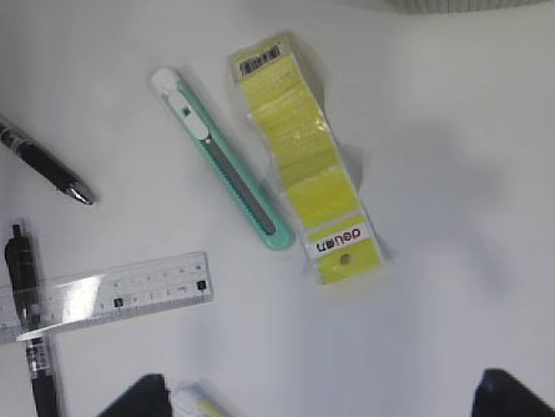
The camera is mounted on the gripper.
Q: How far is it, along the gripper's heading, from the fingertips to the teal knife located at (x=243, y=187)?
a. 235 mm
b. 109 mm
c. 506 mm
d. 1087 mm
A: a
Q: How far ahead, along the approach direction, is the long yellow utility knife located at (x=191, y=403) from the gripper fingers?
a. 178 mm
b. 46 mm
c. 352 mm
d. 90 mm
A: a
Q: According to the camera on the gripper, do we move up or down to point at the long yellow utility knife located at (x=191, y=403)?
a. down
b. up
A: a
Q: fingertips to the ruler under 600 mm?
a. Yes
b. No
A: a
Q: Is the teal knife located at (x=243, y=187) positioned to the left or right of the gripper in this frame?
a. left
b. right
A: a
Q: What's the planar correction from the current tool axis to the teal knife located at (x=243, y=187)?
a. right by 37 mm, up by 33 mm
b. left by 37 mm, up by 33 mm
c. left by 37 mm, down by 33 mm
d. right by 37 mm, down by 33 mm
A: c
